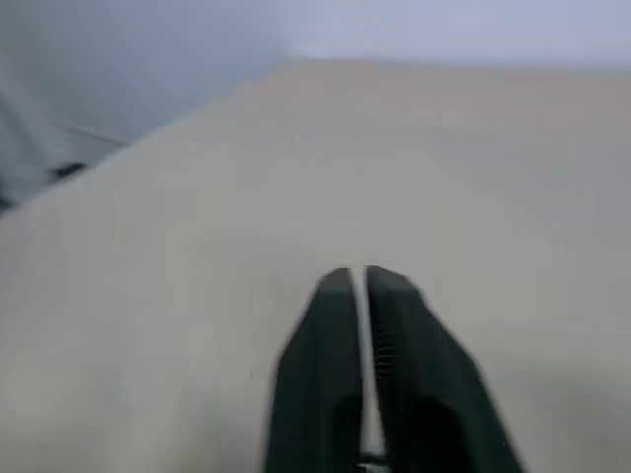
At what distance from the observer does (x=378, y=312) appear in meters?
0.08

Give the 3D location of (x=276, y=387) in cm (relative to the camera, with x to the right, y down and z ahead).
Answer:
(-0.6, 2.5, 6.5)

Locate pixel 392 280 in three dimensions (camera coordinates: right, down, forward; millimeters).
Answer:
(18, 9, 84)

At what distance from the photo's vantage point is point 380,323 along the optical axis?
0.07m

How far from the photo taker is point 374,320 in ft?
0.26

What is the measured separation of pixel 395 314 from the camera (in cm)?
7.3

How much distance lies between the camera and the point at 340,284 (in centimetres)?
8.4

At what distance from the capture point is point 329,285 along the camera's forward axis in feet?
0.27

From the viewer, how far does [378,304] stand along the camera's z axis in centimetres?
7.8

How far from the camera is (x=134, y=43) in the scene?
90.9 centimetres

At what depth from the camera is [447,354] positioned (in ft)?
0.22
